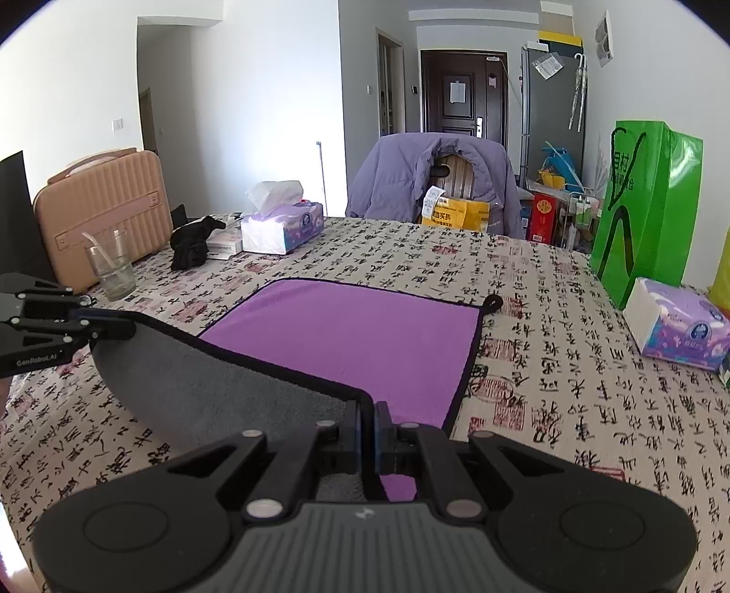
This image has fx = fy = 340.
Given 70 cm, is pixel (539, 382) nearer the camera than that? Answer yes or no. yes
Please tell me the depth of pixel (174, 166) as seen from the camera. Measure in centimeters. ~346.5 cm
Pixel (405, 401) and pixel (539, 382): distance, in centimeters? ~13.0 cm
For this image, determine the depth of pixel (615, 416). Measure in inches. ~9.3 in
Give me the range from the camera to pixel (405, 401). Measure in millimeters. ~273 mm
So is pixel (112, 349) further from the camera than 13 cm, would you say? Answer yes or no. yes
